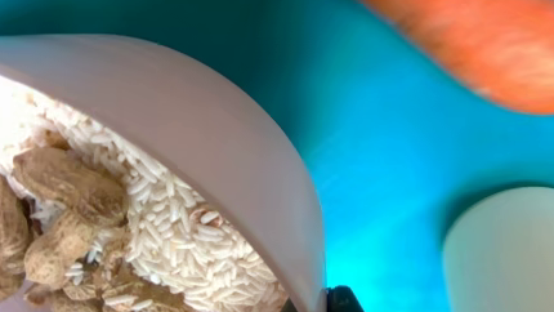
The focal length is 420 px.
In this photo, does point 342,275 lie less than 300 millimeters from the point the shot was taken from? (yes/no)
yes
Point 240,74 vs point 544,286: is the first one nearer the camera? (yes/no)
no
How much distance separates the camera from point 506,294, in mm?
112 millimeters
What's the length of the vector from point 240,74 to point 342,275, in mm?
94 millimeters
